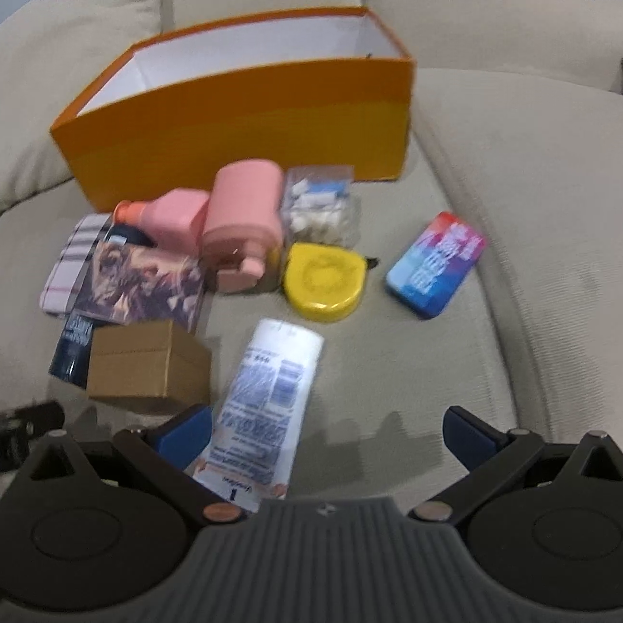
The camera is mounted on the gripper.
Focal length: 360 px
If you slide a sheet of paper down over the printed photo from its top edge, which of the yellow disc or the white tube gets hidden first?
the yellow disc
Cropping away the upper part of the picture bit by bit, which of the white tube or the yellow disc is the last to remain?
the white tube
